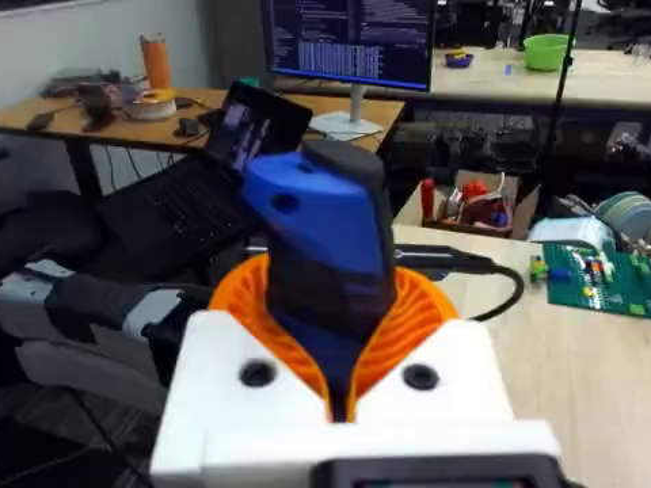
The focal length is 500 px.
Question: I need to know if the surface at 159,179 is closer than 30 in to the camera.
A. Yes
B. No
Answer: B. No

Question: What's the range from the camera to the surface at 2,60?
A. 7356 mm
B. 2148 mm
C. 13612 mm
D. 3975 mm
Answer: B. 2148 mm

